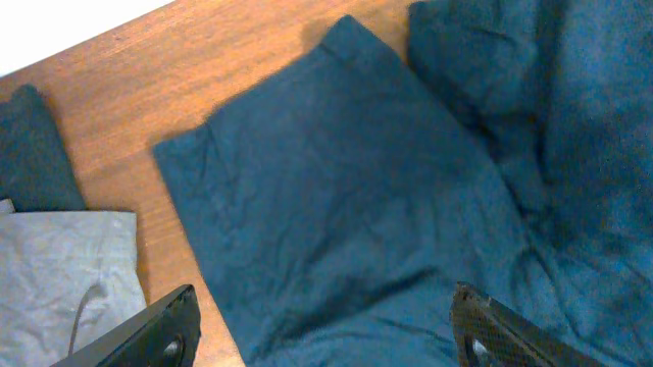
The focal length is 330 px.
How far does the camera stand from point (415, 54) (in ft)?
1.162

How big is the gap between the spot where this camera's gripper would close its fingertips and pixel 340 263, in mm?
253

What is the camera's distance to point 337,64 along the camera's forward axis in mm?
360

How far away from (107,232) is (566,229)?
0.472 meters

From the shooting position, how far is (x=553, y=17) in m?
0.343

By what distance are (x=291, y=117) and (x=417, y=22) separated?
0.171 meters

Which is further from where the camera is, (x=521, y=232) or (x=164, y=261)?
(x=164, y=261)

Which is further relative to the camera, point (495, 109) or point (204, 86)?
point (204, 86)

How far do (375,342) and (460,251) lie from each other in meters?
0.126

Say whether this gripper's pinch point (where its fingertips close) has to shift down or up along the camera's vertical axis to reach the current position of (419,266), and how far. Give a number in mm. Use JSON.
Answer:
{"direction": "down", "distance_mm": 50}

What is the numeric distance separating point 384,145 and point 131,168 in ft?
0.917

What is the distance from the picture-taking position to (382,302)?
337mm

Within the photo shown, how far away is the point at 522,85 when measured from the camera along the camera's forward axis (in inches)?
13.54

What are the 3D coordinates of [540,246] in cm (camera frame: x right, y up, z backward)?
(21.4, -6.2, -32.9)

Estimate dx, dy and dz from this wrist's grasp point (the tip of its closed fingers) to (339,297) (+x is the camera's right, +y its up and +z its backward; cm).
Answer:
(1.3, -8.2, -24.5)

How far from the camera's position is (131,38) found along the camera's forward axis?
377mm

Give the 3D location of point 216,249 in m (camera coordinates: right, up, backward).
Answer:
(-0.118, -0.069, -0.352)

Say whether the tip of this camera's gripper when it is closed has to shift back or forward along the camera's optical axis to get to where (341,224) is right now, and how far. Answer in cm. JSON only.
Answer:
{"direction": "forward", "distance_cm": 25.1}

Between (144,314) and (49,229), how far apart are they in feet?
1.216

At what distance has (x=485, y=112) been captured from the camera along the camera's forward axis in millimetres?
344

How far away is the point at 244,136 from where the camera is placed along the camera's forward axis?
1.183 ft

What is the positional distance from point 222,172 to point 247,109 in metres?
0.074

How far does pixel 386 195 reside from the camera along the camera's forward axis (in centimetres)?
34.6

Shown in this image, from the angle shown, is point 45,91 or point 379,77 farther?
point 45,91

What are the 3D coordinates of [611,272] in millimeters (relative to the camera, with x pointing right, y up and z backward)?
(278, -86, -321)
